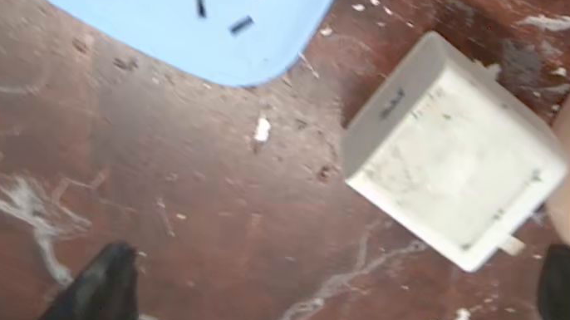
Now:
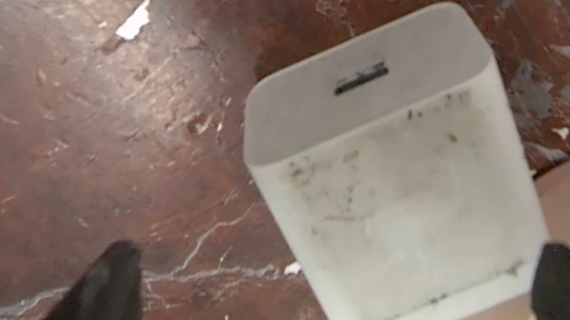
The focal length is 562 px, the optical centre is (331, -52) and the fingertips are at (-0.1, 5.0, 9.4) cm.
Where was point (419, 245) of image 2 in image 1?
[466, 186]
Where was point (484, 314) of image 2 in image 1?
[540, 209]
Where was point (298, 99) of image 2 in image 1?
[364, 131]
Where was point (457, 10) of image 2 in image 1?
[433, 35]
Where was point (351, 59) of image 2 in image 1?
[386, 94]
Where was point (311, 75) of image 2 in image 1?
[369, 113]
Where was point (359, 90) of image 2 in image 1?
[393, 110]
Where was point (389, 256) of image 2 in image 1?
[452, 200]
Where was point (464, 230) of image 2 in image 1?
[488, 166]
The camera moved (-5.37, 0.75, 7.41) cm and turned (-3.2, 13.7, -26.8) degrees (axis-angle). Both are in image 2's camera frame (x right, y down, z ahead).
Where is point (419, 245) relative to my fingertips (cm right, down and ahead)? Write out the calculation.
In image 1: (466, 186)
Lens distortion: small
With the camera's turn undone = (466, 186) rotated by (3.2, -13.7, 26.8) degrees = (222, 153)
Parallax in x = 222 - 419 = -197 px
Pixels from centre = 222 - 331 = -109 px
Depth = (focal length × move right - pixels from centre × move ahead) / parallax = (562 × (-5.37) - (-109) × 7.41) / (-197) = (-3017.94 - (-807.69)) / (-197) = -2210.25 / (-197) = 11.2 cm
Right of the camera ≈ 1.8 cm
Down from the camera ≈ 5.5 cm
From the fingertips = (right, down, depth) - fingertips = (1.8, 5.5, 11.2) - (-0.1, 5.0, 9.4) = (1.9, 0.5, 1.8) cm
Between the fingers? maybe
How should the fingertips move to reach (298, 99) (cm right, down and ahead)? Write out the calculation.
In image 1: (364, 131)
Lens distortion: small
With the camera's turn undone = (364, 131) rotated by (3.2, -13.7, 26.8) degrees = (153, 67)
Parallax in x = 153 - 298 = -145 px
Pixels from centre = 153 - 331 = -178 px
Depth = (focal length × move right - pixels from centre × move ahead) / parallax = (562 × (-5.37) - (-178) × 7.41) / (-145) = (-3017.94 - (-1318.98)) / (-145) = -1698.96 / (-145) = 11.7 cm
Right of the camera ≈ -0.7 cm
Down from the camera ≈ 2.9 cm
From the fingertips = (right, down, depth) - fingertips = (-0.7, 2.9, 11.7) - (-0.1, 5.0, 9.4) = (-0.6, -2.1, 2.3) cm
Between the fingers? no
